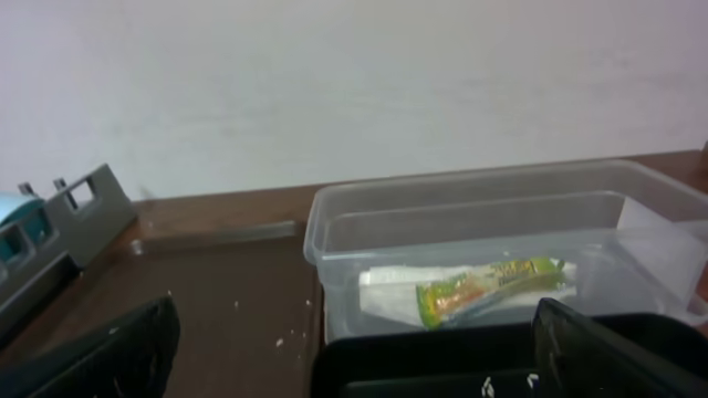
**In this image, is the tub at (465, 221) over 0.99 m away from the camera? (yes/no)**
no

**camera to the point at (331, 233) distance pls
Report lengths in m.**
Depth: 0.384 m.

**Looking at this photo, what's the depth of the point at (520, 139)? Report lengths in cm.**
Roughly 59.9 cm.

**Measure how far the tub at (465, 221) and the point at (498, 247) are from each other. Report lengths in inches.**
About 2.1 in.

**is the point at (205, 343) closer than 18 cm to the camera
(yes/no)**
no

